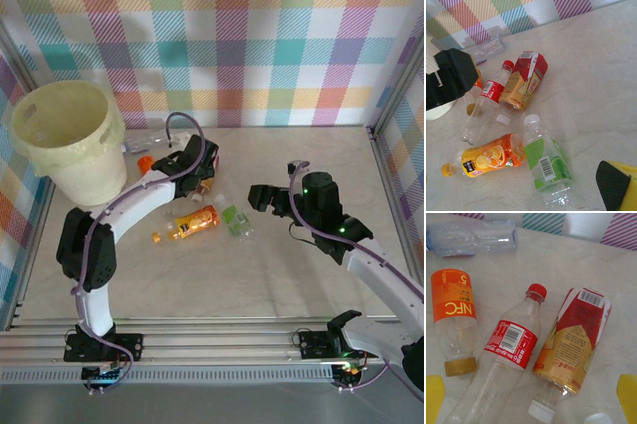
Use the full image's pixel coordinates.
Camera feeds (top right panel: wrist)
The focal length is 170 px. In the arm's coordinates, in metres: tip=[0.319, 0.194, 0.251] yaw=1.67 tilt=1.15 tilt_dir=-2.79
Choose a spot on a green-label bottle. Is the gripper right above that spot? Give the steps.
Green-label bottle: pixel (547, 162)
Spot straight below the gripper: (588, 207)
Offset right in the image ≈ -0.035 m
Offset up in the image ≈ 0.059 m
Image right, in the arm's axes = (cos(yaw), sin(yaw)) = (cos(1.67), sin(1.67)) = (-0.099, 0.995)
Image up, in the arm's axes = (-sin(yaw), cos(yaw)) = (-0.995, -0.099)
Move = offset right · image right + offset up · image up = -0.035 · (-0.099, 0.995) + 0.059 · (-0.995, -0.099) = (-0.055, -0.041) m
New position = tip + move = (0.319, 0.194) + (-0.055, -0.041) = (0.264, 0.153) m
Distance to move = √((-0.055)² + (-0.041)²) = 0.069 m
Lined up (within 0.02 m)? 0.069 ≥ 0.02, so no
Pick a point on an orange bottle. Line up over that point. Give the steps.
Orange bottle: pixel (488, 158)
Spot straight below the gripper: (588, 207)
Offset right in the image ≈ -0.151 m
Offset up in the image ≈ 0.086 m
Image right, in the arm's axes = (cos(yaw), sin(yaw)) = (cos(1.67), sin(1.67)) = (-0.099, 0.995)
Image up, in the arm's axes = (-sin(yaw), cos(yaw)) = (-0.995, -0.099)
Move = offset right · image right + offset up · image up = -0.151 · (-0.099, 0.995) + 0.086 · (-0.995, -0.099) = (-0.071, -0.159) m
New position = tip + move = (0.319, 0.194) + (-0.071, -0.159) = (0.248, 0.035) m
Distance to move = √((-0.071)² + (-0.159)²) = 0.174 m
Already lined up (within 0.02 m)? 0.174 ≥ 0.02, so no
